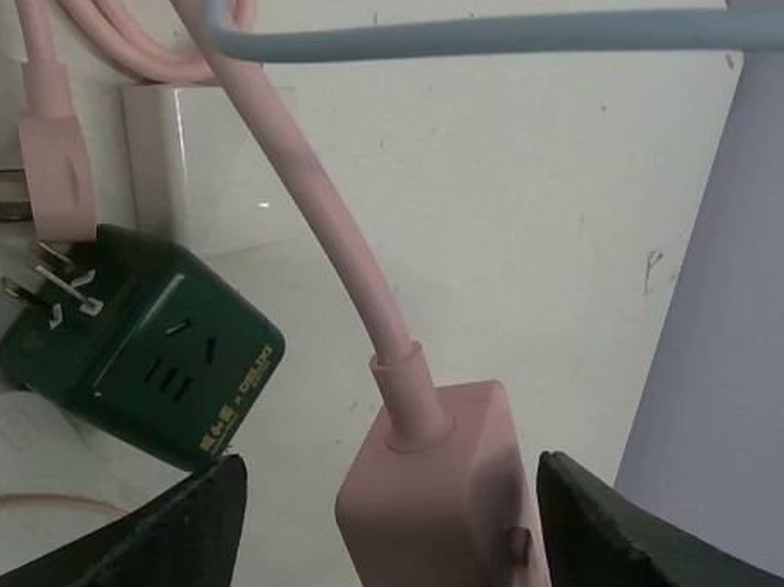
If the screen darkens row by row starting at the top, which of the white plug adapter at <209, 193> or the dark green adapter cube at <161, 357> goes dark first?
[A] the dark green adapter cube
[B] the white plug adapter
[B] the white plug adapter
Would an arrow drawn from the gripper pointing toward the white plug adapter aim to the left or right?
[A] right
[B] left
[B] left
To tow the dark green adapter cube at <161, 357> toward the nearer side edge of the picture, do you pull it right?
[A] no
[B] yes
[A] no
